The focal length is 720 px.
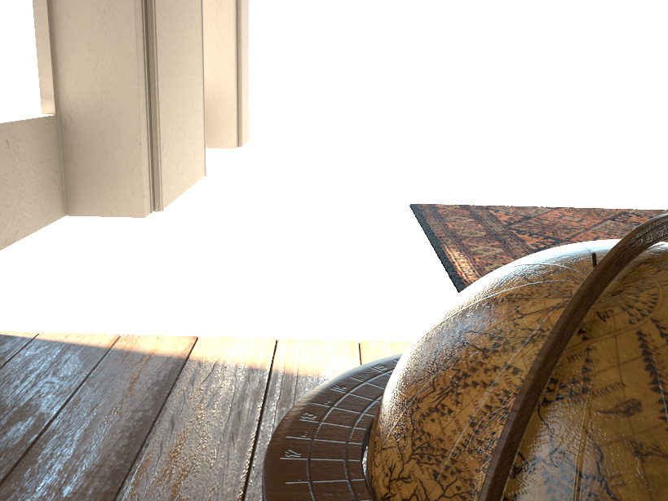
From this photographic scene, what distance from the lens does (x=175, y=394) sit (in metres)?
3.78

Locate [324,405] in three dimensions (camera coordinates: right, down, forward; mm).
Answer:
(-20, 323, 1489)

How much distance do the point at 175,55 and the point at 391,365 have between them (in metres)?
8.44

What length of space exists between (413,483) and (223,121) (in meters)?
15.3

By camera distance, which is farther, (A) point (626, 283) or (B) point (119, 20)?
(B) point (119, 20)

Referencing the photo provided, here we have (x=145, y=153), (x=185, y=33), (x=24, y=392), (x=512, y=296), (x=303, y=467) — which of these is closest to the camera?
(x=512, y=296)

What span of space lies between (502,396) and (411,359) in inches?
9.9

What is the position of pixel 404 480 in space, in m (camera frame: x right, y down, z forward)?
(0.11, 0.35, 1.10)

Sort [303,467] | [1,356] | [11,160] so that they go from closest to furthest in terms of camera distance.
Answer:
[303,467] → [1,356] → [11,160]

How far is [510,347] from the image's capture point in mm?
1057

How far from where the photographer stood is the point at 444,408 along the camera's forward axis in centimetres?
107

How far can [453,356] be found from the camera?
1.13m

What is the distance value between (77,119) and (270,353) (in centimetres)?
488

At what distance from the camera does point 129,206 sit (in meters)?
8.27

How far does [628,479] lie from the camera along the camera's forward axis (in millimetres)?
890

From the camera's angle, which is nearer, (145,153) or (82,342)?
(82,342)

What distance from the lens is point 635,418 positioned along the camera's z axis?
3.01 feet

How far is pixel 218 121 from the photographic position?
51.9ft

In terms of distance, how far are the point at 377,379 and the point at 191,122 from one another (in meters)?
9.36

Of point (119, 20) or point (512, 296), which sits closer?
point (512, 296)

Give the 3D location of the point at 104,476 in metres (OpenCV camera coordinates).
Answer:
(-0.96, 0.95, 2.98)

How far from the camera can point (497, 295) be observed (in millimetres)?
1171

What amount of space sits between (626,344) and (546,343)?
0.11m
